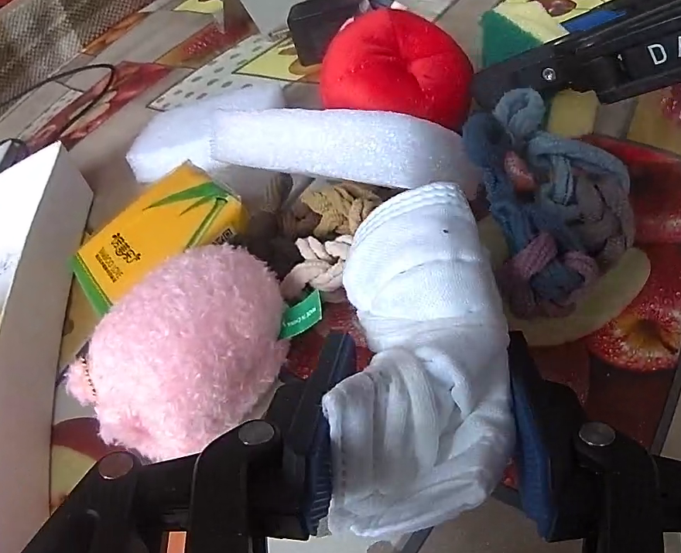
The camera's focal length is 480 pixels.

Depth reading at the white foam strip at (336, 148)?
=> 0.136 metres.
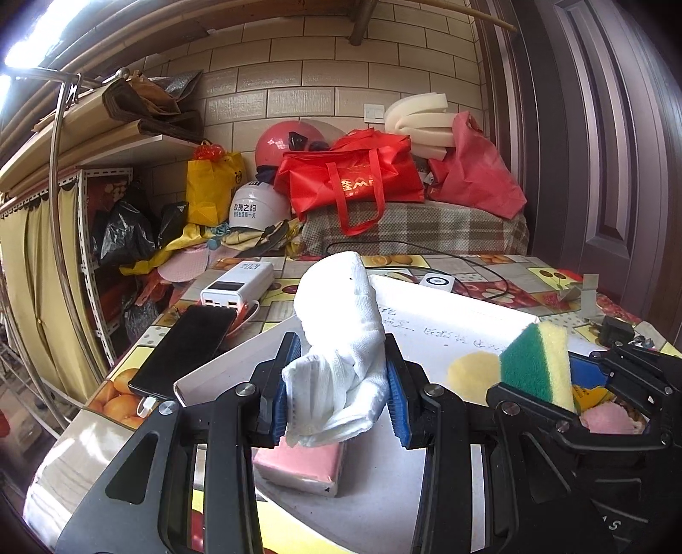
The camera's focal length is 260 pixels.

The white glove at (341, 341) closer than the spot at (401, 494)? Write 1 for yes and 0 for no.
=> 1
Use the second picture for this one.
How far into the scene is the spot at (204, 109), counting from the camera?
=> 0.823 metres.
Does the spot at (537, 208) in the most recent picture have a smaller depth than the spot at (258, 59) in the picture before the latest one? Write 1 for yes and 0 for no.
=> 0
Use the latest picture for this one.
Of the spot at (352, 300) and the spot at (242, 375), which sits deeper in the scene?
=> The spot at (242, 375).
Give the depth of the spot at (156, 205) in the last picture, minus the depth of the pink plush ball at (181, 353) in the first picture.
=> 0.746 metres.
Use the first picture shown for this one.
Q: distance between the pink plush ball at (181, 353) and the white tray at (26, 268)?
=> 0.113 metres.
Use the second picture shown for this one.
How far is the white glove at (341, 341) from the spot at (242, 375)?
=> 0.163 metres.
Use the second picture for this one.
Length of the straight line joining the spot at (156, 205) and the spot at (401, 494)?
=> 1.173 metres.
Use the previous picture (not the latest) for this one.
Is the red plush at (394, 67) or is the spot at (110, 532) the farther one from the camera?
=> The red plush at (394, 67).
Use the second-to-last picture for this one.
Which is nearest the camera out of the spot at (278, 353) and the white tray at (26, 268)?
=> The spot at (278, 353).
